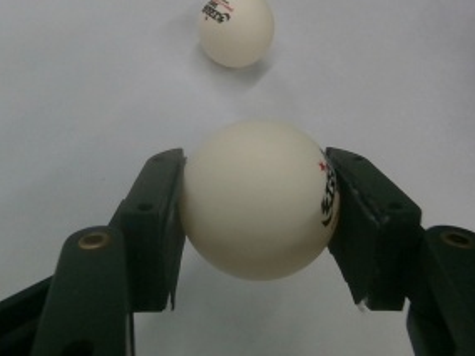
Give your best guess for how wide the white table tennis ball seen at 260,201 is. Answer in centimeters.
About 3.3 centimeters, judging by the image.

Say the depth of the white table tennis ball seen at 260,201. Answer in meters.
Estimated at 0.067 meters.

